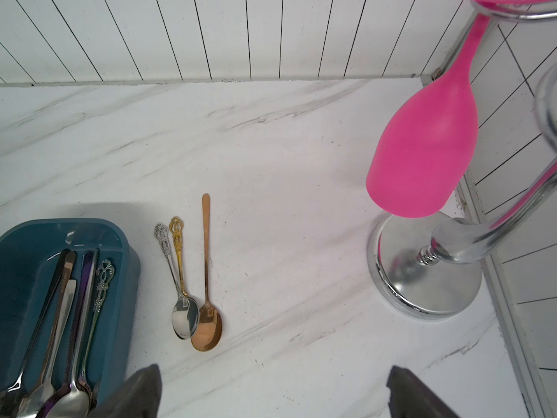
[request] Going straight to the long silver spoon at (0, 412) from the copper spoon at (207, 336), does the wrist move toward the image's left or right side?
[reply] left
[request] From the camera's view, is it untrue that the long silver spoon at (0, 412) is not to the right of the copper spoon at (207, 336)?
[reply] no
